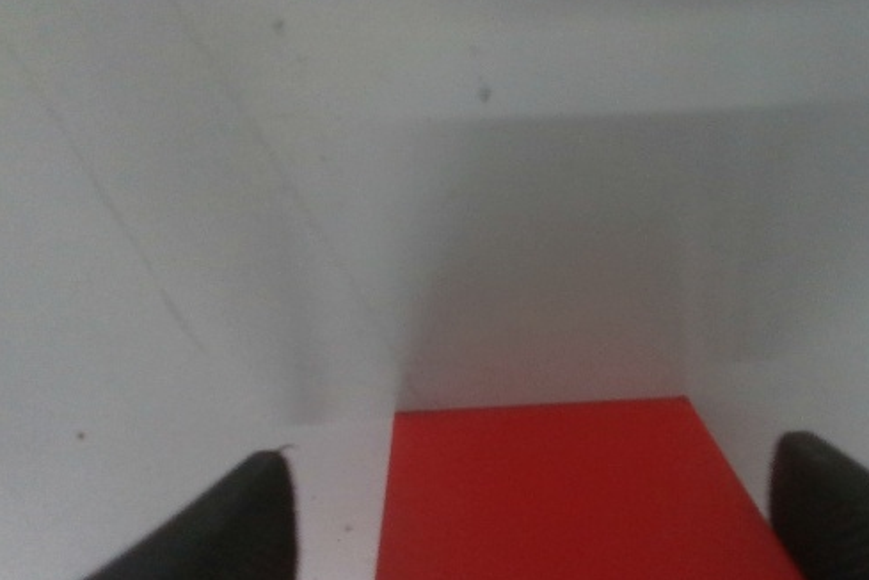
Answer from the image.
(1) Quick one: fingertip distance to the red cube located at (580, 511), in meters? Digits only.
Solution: 0.009
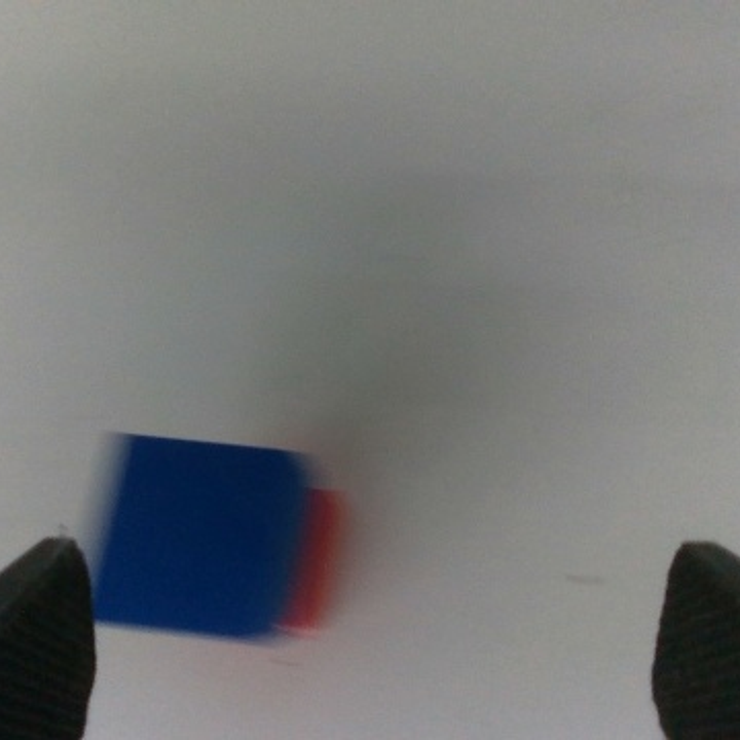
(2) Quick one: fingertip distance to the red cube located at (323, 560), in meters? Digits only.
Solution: 0.265
